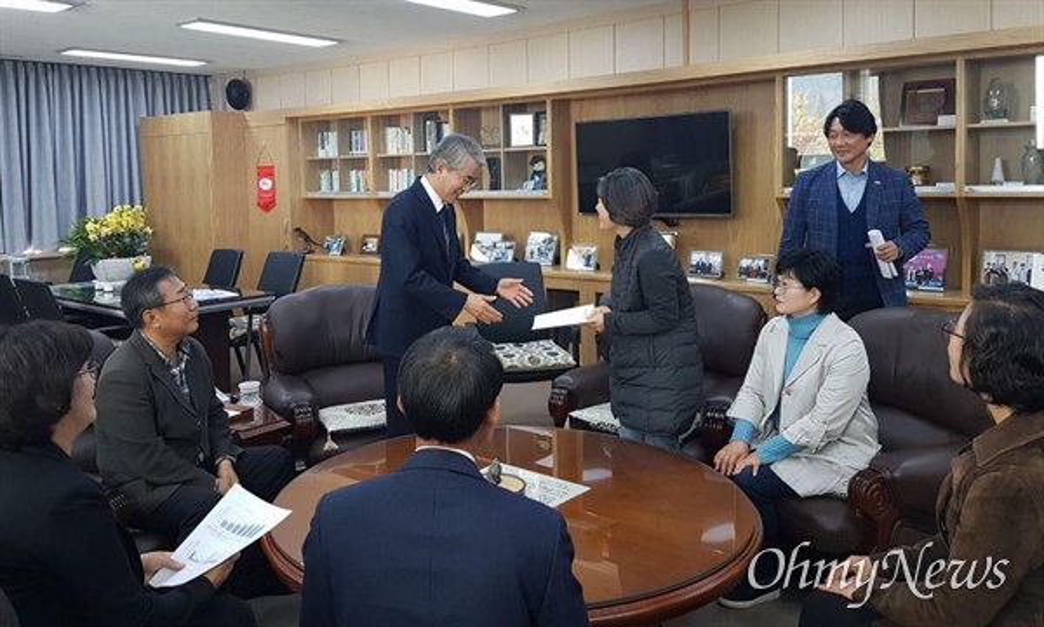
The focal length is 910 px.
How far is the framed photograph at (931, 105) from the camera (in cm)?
482.0
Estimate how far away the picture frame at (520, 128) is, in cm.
686.3
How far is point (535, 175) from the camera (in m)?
6.86
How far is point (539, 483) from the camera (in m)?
2.46
